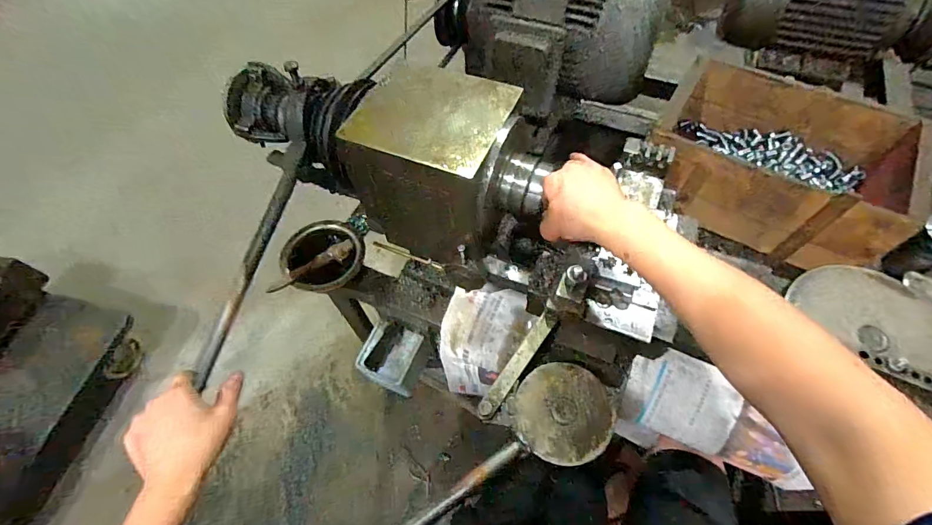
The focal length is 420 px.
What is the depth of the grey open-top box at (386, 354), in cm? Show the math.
Edge pixels: (364, 341), (421, 370)
True size ≈ 10.7 cm
Size in pixels = √((421 - 364)² + (370 - 341)²) = 64 px
Depth = focal length × true size / size in pixels = 420 × 10.7 / 64 = 70.2 cm
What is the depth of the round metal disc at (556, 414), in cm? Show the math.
Edge pixels: (510, 413), (616, 413)
True size ≈ 11.0 cm
Size in pixels = 616 - 510 = 106 px
Depth = focal length × true size / size in pixels = 420 × 11.0 / 106 = 43.6 cm
